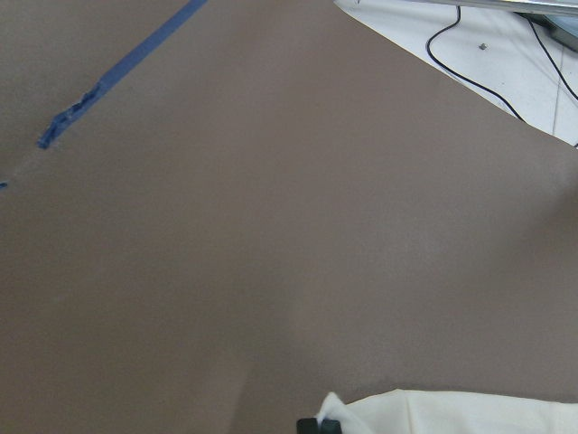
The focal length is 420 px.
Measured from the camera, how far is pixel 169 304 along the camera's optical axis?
0.218 meters

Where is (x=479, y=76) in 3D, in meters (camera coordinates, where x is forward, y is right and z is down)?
(0.578, 0.261, -0.197)

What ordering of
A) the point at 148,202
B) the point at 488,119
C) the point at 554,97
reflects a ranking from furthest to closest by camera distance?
the point at 554,97 → the point at 488,119 → the point at 148,202

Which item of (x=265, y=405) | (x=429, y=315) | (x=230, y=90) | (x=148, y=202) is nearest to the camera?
(x=265, y=405)

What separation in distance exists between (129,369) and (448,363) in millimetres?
180

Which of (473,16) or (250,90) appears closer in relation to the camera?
(250,90)

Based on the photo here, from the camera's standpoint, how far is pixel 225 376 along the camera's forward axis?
0.690 feet

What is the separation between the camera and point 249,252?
0.801 feet

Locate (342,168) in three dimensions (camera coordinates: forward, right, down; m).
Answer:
(0.294, 0.037, -0.035)

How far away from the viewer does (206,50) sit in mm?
303

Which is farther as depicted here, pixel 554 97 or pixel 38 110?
pixel 554 97

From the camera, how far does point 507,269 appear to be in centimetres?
29.9

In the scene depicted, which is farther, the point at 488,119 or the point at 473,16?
the point at 473,16

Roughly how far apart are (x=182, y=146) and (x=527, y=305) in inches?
10.08

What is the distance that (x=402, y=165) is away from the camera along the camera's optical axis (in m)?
0.312

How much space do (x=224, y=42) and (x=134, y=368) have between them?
23.3 cm

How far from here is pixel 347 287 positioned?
25.3 centimetres

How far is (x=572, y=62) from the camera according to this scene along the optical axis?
673mm

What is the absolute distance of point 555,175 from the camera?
362mm

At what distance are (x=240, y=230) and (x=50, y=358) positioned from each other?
0.114 meters

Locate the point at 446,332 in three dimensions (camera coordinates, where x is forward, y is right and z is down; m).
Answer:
(0.261, 0.098, 0.070)

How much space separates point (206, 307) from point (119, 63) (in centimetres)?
17.1

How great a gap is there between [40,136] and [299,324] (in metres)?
0.180
